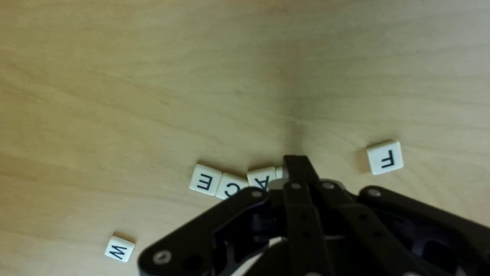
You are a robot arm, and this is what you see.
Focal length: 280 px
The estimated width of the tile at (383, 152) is 0.02 metres.
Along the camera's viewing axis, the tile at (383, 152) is 0.17 metres out.
